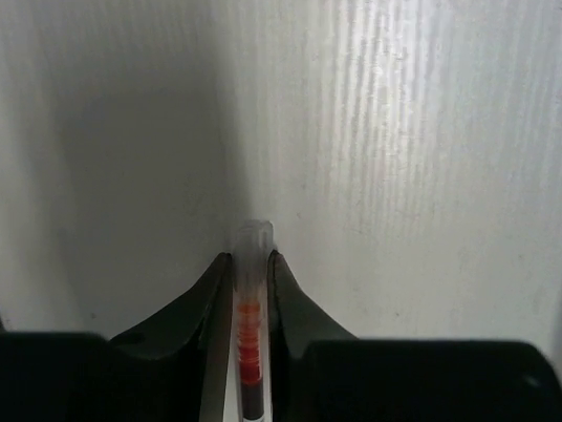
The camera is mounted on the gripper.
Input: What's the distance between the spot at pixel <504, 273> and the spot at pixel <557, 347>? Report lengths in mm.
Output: That's roughly 46 millimeters.
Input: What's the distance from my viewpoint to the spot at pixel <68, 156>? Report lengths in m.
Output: 0.132 meters.
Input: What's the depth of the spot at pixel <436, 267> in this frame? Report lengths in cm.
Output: Maybe 15.3 centimeters.
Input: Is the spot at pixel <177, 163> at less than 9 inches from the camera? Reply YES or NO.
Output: YES
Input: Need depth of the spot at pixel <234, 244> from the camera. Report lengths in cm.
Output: That's 14.6 centimeters.
